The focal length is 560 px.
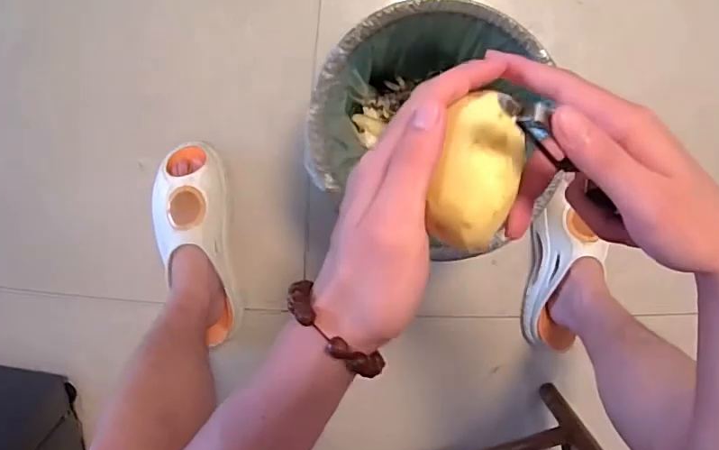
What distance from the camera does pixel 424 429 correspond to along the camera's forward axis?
2.935ft

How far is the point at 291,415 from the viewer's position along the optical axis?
254mm

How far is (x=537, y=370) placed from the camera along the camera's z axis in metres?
0.886

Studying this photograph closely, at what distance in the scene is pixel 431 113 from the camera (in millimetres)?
241

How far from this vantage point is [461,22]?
541 mm

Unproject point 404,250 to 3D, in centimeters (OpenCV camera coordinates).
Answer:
(1.9, 1.1, 23.7)

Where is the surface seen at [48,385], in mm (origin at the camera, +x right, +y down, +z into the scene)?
(-551, 272, 826)

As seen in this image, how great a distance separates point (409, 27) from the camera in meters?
0.550

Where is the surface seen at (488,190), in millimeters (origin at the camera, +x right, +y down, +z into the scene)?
(63, -17, 264)

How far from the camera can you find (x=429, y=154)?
9.40 inches

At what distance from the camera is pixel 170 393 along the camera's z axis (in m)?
0.470

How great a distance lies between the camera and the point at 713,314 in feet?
0.841
